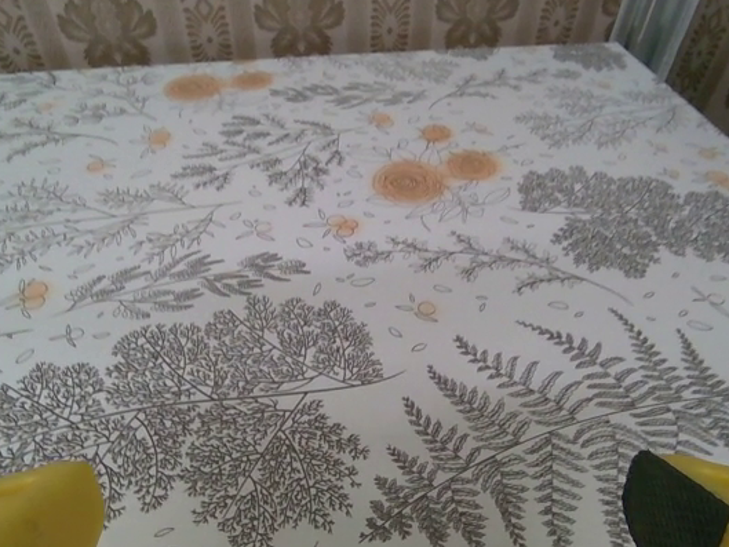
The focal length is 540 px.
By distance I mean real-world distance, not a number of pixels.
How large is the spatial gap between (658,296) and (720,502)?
0.19m

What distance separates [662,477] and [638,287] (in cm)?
18.4

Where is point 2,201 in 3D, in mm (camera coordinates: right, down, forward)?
(-193, -38, 283)

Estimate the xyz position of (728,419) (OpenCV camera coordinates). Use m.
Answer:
(0.136, 0.055, 0.200)

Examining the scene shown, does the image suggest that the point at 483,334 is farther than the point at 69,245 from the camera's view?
No

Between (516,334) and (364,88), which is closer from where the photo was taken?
(516,334)

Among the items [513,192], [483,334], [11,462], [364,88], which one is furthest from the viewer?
[364,88]

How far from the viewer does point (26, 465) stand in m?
0.18

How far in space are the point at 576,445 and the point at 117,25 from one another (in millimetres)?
406

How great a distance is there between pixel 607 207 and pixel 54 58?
0.40 metres

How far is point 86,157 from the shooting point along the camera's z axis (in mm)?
314

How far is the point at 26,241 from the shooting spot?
262 mm

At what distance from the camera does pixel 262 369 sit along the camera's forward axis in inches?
8.34

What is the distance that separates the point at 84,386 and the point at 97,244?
0.08m

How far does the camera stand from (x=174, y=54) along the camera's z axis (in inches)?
16.21

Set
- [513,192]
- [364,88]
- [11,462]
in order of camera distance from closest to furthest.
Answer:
[11,462], [513,192], [364,88]

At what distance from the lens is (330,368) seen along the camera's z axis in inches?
8.38

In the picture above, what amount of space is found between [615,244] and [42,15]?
408 mm

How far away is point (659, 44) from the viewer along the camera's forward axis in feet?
1.43

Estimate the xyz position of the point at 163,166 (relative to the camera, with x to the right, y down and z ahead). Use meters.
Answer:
(-0.116, -0.062, 0.309)

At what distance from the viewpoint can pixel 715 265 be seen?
0.849 ft

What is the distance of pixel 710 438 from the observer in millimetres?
194

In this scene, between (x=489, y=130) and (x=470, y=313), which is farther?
(x=489, y=130)
